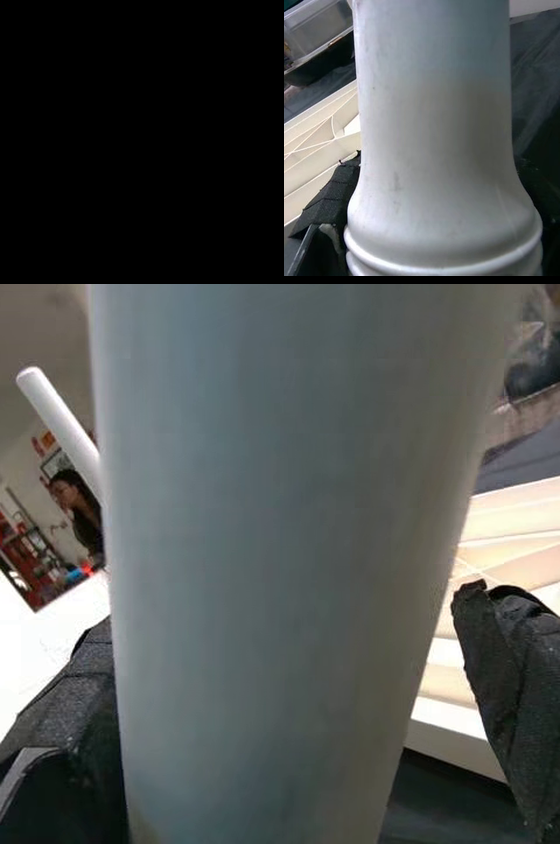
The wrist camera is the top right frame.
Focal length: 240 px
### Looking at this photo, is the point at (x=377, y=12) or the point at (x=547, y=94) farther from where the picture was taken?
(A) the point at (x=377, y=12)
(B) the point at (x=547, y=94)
B

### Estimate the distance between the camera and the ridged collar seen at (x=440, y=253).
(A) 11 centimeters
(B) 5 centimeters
B

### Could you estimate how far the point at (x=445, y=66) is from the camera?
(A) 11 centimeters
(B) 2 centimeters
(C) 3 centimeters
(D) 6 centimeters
D

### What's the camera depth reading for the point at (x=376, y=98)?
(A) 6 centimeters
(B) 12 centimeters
A

